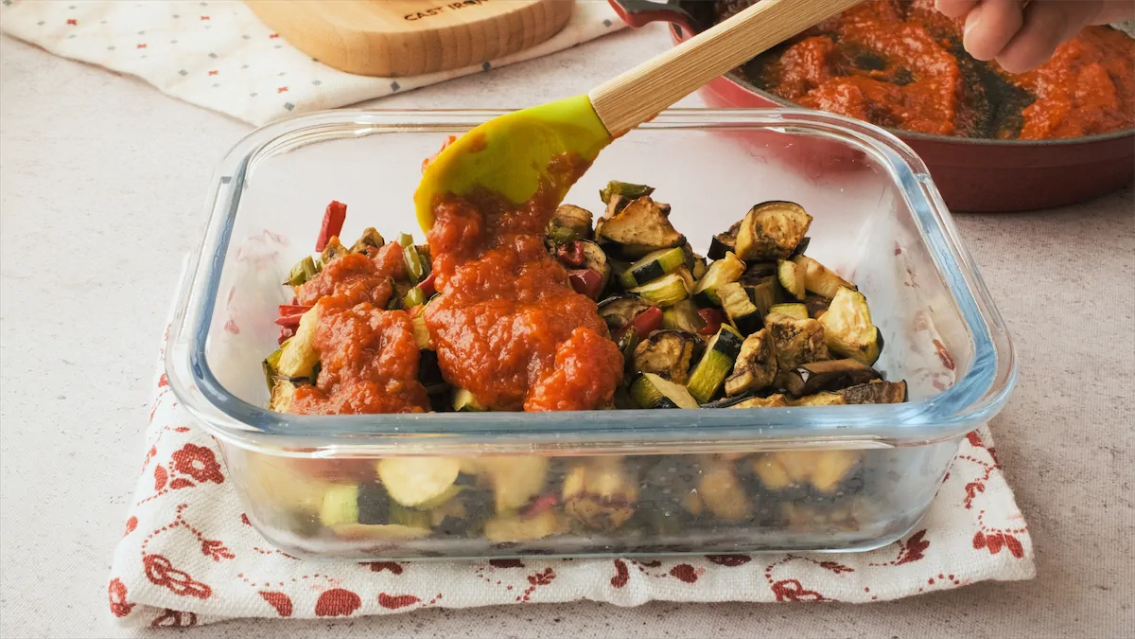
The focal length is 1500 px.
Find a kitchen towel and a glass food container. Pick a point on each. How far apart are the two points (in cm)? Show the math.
Kitchen towel: pixel (263, 580), depth ≈ 41.7 cm
Glass food container: pixel (597, 451), depth ≈ 38.6 cm
Difference across the image ≈ 10.0 cm
Depth difference = 41.7 - 38.6 = 3.1 cm
Total distance = √(difference across the image² + depth difference²) = √(10.0² + 3.1²) = 10.5 cm
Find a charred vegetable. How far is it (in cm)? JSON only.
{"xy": [772, 231], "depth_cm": 47.6}
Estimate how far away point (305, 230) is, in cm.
50.0
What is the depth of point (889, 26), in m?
0.637
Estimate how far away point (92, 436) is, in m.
0.477
